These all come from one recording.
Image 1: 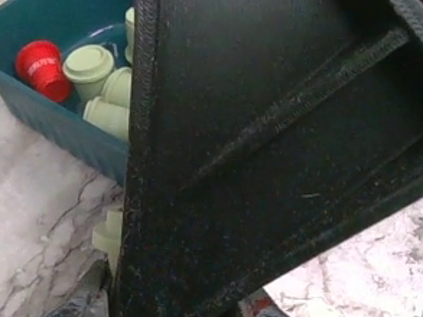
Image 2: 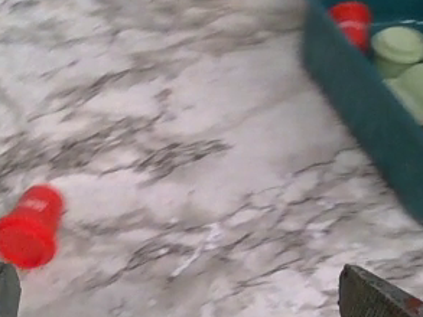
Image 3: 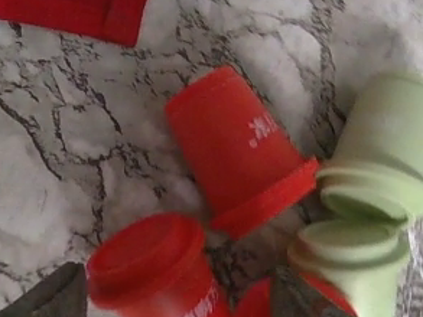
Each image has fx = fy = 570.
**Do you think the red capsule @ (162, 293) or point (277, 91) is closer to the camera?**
the red capsule @ (162, 293)

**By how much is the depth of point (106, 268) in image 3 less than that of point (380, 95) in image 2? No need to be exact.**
0.22m

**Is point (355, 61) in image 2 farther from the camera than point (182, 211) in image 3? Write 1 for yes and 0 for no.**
1

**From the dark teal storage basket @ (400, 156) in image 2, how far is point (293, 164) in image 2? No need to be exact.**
about 0.07m

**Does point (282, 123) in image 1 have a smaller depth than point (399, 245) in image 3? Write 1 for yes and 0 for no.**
1

